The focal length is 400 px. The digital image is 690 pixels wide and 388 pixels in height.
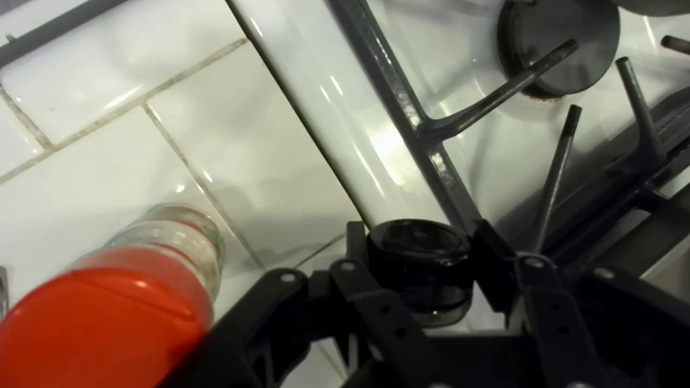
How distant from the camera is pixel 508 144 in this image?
27.2 cm

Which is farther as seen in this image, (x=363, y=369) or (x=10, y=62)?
(x=10, y=62)

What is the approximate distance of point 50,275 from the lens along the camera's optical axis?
0.183 m

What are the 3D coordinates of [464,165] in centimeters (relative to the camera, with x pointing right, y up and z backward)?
(7.7, 2.1, -26.1)

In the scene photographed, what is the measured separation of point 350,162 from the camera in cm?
21.7

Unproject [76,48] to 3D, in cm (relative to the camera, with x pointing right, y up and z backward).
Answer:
(-12.1, 6.6, -17.7)

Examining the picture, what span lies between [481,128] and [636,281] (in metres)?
0.167

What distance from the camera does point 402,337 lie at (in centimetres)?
8.6

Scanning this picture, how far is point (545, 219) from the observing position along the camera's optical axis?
0.233 metres

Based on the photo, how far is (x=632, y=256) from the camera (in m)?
0.225

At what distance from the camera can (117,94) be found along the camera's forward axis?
18.2 cm

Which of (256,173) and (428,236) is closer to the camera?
(428,236)

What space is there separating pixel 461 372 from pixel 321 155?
0.146 m

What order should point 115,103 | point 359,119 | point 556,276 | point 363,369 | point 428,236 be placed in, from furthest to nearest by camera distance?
point 359,119
point 115,103
point 428,236
point 556,276
point 363,369

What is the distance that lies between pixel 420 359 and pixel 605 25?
0.845 ft

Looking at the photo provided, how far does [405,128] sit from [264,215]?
0.300ft

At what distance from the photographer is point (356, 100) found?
21.5cm

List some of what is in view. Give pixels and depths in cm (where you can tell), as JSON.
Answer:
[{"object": "upright red-capped glass jar", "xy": [118, 313]}, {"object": "white tiled tabletop", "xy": [259, 150], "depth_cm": 20.2}, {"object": "glossy black cap", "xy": [421, 269], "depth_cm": 14.0}]
